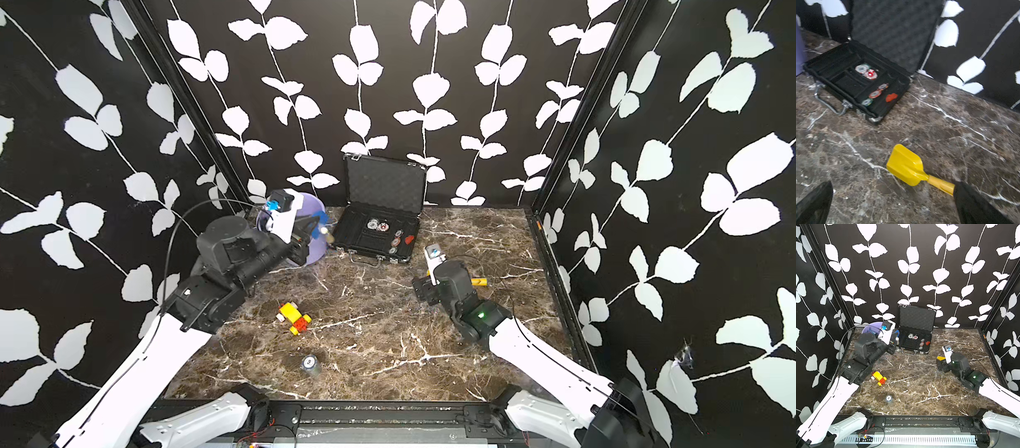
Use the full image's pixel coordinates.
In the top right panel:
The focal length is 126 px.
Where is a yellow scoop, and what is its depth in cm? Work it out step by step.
Pixel: (905, 165)
Edges: (890, 155), (946, 192)
Size in pixels = sqrt((946 - 890)^2 + (192 - 155)^2) = 67 px
Real size ≈ 14.7 cm
Distance from the camera = focal length * real size / size in pixels = 126 * 14.7 / 67 = 27.6 cm
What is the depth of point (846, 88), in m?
0.398
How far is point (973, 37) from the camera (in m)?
0.399
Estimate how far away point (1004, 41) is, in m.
0.380
